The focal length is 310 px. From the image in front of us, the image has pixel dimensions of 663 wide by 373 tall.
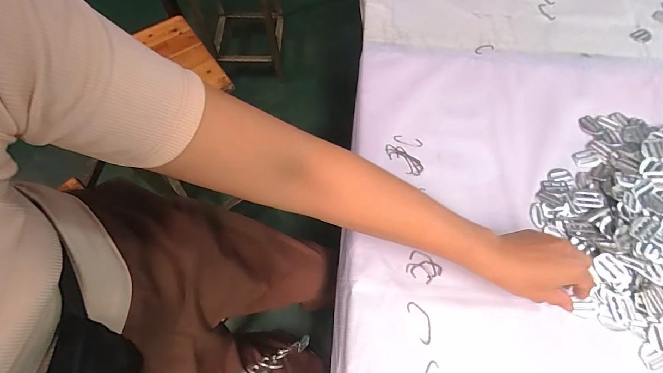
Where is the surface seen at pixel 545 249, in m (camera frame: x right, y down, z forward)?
(0.209, 0.062, 0.308)

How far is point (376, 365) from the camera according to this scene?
34.0cm

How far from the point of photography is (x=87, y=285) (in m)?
0.323

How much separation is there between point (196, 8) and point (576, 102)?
1.293 metres

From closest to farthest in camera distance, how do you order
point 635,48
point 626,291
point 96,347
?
point 96,347 → point 626,291 → point 635,48

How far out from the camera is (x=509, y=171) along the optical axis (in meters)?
0.433

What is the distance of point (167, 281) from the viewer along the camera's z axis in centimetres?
42.3

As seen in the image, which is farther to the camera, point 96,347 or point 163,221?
point 163,221

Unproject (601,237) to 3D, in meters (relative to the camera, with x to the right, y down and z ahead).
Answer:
(0.326, 0.062, 0.381)

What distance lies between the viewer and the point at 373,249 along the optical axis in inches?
15.30

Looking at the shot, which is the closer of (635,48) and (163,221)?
(163,221)

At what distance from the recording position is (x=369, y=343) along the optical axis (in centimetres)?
34.9

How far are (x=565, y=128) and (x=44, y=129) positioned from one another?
1.893 feet

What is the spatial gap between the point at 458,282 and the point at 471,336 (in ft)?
0.192

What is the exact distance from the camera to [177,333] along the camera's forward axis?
1.448ft

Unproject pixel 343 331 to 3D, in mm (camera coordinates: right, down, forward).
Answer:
(14, 169, 365)

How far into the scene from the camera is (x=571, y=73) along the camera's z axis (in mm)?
497

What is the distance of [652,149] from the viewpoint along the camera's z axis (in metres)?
0.428

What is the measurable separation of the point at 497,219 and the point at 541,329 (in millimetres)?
132

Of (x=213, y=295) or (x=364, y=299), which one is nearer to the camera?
(x=364, y=299)

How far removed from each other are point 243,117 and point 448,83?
375mm

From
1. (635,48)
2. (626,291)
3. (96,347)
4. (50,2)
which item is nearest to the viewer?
(50,2)

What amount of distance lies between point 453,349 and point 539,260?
5.37 inches
